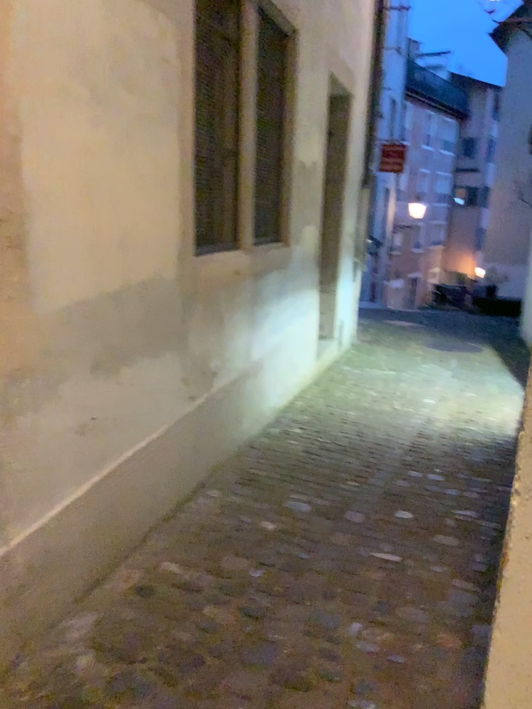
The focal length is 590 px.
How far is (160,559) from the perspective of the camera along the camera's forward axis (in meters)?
2.11

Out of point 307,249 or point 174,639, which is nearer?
point 174,639

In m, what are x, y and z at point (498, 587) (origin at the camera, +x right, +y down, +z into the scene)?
(0.29, 0.30, 0.74)

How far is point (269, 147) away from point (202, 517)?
2.18 metres

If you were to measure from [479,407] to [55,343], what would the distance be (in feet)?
12.0

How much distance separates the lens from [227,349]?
3010 millimetres

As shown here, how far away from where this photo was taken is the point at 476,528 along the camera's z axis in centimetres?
246

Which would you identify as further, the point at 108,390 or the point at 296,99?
the point at 296,99

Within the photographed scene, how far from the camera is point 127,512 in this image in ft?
6.93

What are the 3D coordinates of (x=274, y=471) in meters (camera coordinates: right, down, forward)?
(0.05, 0.64, 3.04)

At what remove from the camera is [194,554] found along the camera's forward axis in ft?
7.11

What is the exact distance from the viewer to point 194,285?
2543 millimetres

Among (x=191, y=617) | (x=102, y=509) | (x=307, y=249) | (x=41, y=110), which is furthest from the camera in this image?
(x=307, y=249)

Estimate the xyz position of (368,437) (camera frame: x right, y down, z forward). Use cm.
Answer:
(64, 56, 362)

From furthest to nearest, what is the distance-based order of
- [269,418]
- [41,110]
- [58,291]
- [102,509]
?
[269,418] > [102,509] > [58,291] > [41,110]

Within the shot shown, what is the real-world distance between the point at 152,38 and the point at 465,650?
2157 millimetres

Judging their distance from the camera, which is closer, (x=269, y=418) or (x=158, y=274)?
(x=158, y=274)

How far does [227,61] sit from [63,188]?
1.59 meters

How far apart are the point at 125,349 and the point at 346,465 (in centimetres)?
160

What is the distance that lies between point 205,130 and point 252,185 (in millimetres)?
665

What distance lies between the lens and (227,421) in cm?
310

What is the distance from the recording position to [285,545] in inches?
89.9

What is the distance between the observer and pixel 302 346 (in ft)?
15.6
